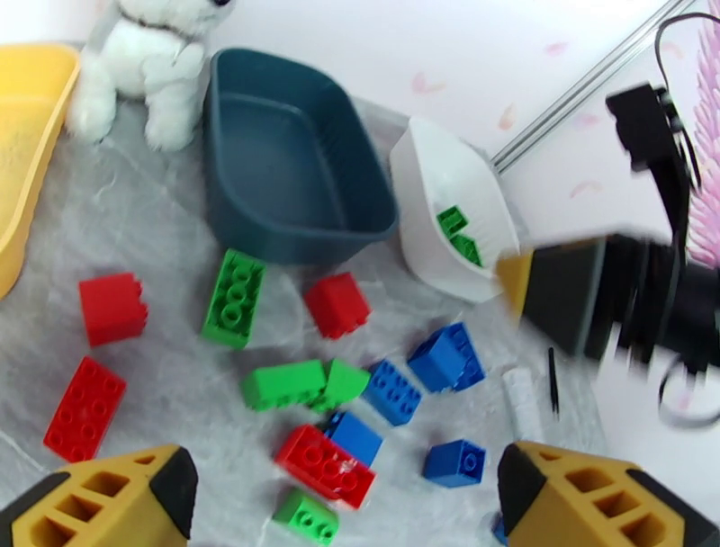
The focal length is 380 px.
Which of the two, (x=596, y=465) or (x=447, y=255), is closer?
(x=596, y=465)

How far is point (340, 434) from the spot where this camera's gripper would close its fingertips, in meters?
0.171

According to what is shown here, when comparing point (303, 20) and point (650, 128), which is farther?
point (303, 20)

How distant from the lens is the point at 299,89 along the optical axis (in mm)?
398

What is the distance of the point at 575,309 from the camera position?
0.459 ft

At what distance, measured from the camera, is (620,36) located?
0.453m

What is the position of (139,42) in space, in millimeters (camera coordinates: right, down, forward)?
(-157, -179, 204)

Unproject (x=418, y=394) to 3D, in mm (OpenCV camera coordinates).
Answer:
(57, 93, 300)

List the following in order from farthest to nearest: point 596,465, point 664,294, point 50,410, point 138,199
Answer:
point 138,199
point 50,410
point 664,294
point 596,465

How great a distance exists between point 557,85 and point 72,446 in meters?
0.858

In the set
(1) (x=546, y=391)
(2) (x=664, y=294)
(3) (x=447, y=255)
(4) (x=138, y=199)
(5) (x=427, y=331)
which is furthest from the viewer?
(1) (x=546, y=391)

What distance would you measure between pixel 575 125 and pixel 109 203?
793 millimetres

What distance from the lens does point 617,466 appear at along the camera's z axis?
63mm

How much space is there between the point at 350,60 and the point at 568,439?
626mm

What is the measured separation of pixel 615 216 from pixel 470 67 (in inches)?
15.11

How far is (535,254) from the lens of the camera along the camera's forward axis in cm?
15.2

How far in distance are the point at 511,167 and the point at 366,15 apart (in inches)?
19.18

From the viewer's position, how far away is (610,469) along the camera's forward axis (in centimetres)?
6.3

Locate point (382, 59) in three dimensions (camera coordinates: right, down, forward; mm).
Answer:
(50, -327, 487)

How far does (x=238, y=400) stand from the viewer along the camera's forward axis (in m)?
0.239

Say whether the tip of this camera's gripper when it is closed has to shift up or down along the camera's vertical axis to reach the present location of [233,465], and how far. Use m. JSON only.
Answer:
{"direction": "down", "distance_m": 0.070}

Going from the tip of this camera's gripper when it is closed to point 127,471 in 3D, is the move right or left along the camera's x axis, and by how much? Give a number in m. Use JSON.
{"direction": "left", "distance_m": 0.055}

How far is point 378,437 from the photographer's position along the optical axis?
10.47 inches

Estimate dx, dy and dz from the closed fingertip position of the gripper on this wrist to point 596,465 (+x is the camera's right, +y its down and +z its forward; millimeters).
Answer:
(57, -4, -24)

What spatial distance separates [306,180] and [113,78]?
22.1cm

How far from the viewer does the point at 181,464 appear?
0.083 metres

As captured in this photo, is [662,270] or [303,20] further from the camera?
[303,20]
